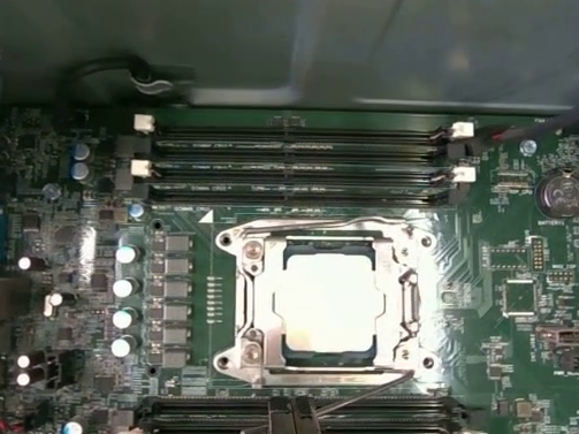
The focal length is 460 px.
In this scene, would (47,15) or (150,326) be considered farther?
(150,326)

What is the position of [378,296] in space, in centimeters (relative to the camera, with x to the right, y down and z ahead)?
(4.0, 3.6, 20.7)

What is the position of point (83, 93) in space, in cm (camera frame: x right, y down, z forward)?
(-9.4, -5.6, 20.3)

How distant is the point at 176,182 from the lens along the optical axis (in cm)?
21.1

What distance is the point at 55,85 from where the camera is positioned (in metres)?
0.193

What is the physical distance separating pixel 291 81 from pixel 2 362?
0.179 metres

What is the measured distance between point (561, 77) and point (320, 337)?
5.83 inches

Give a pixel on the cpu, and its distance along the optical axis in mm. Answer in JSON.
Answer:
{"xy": [327, 302], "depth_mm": 204}

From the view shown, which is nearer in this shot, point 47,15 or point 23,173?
point 47,15

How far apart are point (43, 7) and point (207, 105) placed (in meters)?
0.090

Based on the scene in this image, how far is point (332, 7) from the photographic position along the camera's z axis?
14.0cm

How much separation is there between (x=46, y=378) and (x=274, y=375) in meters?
0.098

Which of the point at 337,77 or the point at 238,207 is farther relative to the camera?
the point at 238,207

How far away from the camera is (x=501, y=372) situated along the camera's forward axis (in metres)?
0.214

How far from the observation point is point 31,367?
19.1 cm

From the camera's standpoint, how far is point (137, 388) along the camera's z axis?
0.661 ft

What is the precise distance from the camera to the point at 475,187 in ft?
0.733

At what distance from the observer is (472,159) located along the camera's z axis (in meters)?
0.224
